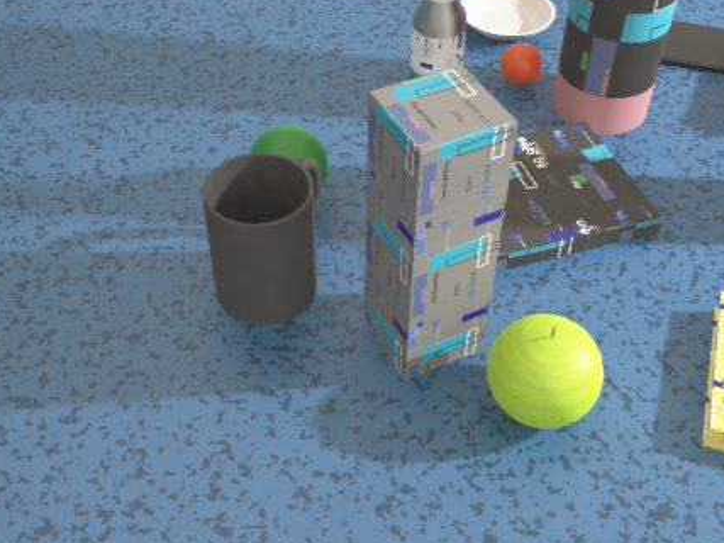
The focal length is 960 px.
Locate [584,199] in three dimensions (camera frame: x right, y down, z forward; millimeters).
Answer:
(181, -59, 781)

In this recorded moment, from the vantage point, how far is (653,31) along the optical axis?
0.797m

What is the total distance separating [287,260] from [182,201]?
6.88 inches

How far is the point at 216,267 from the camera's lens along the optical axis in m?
0.689

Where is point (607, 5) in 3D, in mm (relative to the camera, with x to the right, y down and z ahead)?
(202, -218, 781)

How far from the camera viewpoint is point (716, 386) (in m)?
0.652

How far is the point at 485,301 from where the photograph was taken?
65.6cm

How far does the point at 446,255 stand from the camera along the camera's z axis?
1.969ft

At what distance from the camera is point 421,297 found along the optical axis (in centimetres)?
61.8

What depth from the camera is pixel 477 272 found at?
0.628 meters

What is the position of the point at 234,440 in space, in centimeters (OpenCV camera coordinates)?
(-8.5, 11.2, 64.1)

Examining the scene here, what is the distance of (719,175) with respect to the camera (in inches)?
32.76

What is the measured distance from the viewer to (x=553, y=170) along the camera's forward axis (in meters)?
0.805
